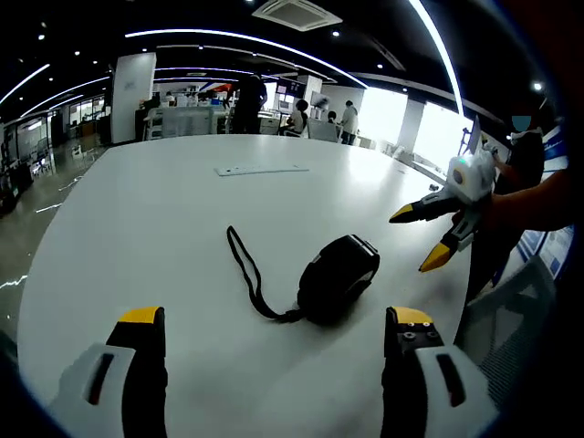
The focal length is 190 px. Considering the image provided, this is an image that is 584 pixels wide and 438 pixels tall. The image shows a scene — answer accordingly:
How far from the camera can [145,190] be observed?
33.7 centimetres

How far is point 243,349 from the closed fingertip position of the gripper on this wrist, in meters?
0.08

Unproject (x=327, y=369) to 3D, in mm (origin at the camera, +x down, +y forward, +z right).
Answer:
(139, 141, 41)

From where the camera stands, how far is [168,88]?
427.1 cm

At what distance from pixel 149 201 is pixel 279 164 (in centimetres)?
41.6

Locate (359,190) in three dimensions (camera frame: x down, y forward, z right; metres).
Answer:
(-0.100, 0.561, 0.236)

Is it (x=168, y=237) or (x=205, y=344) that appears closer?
(x=205, y=344)

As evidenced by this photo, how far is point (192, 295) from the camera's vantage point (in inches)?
7.20

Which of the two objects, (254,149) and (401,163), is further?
(401,163)

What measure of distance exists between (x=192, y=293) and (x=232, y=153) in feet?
1.83

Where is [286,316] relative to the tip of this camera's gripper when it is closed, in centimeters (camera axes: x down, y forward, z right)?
(3.9, 6.7, 0.0)

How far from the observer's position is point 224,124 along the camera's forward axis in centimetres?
281.4

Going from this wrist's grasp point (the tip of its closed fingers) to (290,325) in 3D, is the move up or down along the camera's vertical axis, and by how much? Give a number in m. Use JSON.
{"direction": "down", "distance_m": 0.048}

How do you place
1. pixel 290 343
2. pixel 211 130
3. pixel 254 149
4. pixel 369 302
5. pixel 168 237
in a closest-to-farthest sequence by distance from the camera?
1. pixel 290 343
2. pixel 369 302
3. pixel 168 237
4. pixel 254 149
5. pixel 211 130

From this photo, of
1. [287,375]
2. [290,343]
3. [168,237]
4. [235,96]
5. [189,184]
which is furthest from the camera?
[235,96]

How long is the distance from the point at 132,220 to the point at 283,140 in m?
0.97

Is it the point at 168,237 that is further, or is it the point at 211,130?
the point at 211,130

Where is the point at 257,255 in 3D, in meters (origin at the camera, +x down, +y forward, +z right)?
(0.045, 0.254, -0.035)

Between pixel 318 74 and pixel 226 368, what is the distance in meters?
7.11

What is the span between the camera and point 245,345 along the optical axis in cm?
15.1

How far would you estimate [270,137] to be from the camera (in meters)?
1.06

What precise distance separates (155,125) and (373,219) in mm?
3032

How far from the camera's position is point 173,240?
24.3cm

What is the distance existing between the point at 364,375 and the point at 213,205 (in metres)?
0.34

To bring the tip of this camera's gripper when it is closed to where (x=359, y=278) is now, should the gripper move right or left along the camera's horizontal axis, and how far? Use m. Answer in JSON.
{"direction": "right", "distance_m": 0.067}

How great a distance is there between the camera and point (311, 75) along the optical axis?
206.35 inches

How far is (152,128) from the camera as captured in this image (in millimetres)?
2086
